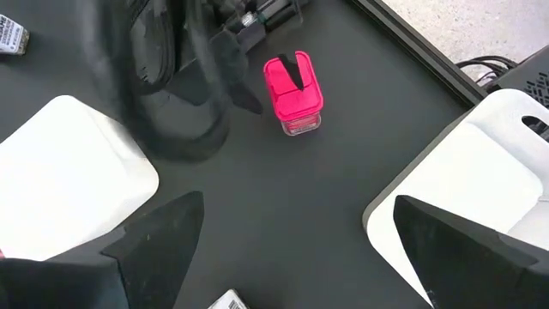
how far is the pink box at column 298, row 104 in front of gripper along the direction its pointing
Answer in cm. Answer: 18.2 centimeters
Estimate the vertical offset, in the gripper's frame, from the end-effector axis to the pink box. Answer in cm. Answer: Up by 0.6 centimeters
